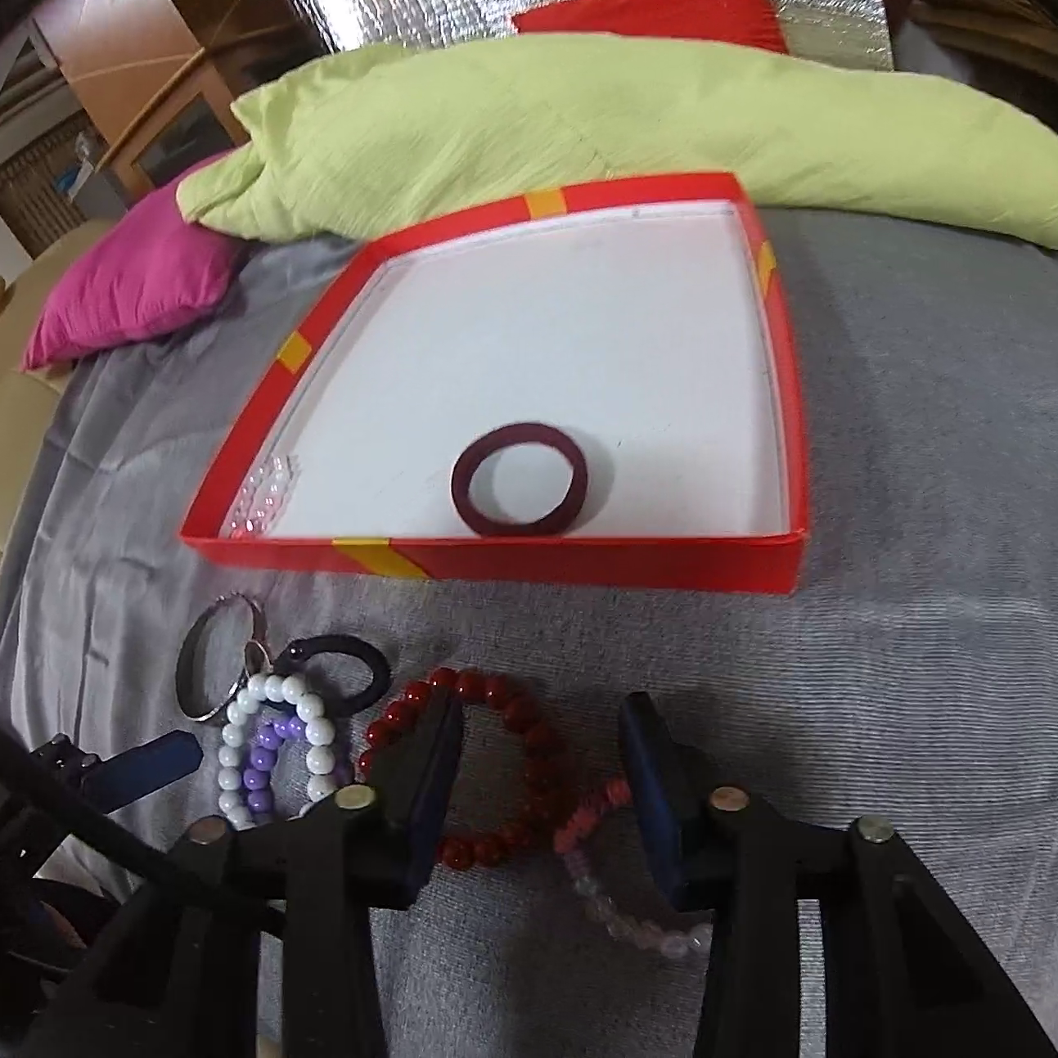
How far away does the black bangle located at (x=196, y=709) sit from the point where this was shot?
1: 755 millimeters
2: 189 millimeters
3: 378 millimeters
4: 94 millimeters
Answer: 2: 189 millimeters
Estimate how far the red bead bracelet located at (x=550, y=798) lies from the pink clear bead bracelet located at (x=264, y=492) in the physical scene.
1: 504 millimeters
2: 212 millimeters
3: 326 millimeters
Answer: 2: 212 millimeters
